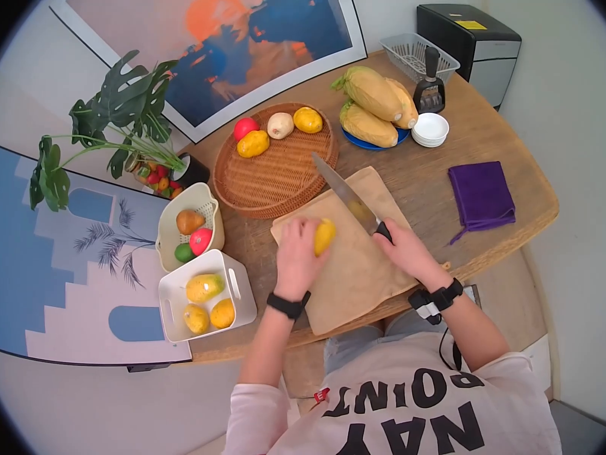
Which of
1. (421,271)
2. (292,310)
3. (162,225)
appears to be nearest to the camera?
(421,271)

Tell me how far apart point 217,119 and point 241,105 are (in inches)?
4.02

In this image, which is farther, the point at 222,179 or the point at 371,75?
the point at 222,179

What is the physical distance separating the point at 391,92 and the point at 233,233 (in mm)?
504

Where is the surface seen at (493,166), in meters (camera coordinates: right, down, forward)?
(0.433, -0.144, 0.389)

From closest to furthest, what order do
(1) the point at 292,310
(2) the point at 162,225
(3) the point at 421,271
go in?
(3) the point at 421,271, (1) the point at 292,310, (2) the point at 162,225

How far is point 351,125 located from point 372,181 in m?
0.14

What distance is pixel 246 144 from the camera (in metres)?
0.58

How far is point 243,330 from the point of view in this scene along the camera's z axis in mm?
502

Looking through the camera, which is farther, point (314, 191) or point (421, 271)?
point (314, 191)

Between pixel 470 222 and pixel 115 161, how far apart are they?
948 millimetres

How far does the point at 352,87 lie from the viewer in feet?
1.38

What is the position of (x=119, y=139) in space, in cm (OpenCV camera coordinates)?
(-55.4, -26.2, 50.0)

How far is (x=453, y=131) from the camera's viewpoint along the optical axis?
47.4cm

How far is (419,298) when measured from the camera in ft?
1.15

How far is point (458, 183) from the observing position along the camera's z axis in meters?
0.42

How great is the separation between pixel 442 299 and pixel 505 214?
0.26m

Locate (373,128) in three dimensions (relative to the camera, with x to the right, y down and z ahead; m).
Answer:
(0.150, -0.215, 0.458)

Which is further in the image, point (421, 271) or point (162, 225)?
point (162, 225)

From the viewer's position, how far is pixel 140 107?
302 mm

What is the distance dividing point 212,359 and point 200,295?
17.4cm

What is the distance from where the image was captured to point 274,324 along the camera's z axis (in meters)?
0.36

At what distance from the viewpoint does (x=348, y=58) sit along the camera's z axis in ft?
2.10
